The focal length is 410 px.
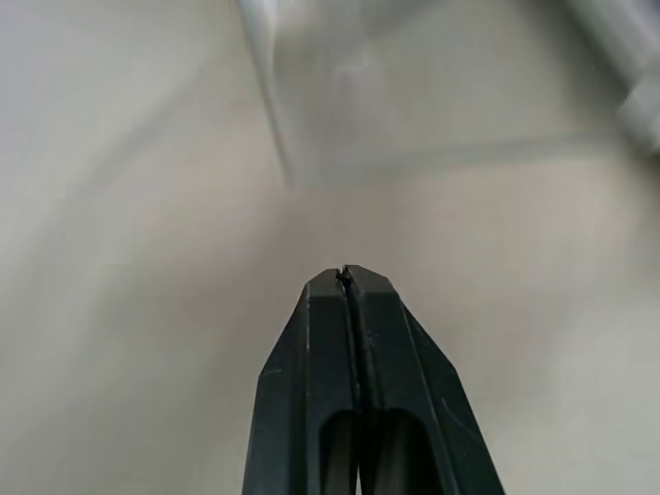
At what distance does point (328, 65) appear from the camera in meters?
0.168

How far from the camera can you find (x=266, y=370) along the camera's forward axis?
0.064 metres

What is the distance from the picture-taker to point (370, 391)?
60 mm

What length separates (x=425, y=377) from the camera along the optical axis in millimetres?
61

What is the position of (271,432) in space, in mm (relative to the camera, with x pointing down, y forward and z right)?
(26, 56, -7)

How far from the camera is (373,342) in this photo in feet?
0.212

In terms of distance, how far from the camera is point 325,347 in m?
0.065

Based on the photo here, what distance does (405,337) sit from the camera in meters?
0.066

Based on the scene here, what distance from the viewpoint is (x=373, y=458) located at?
0.200ft

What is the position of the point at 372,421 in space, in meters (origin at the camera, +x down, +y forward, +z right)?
(0.025, 0.058, 0.007)

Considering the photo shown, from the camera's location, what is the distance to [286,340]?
0.069 meters
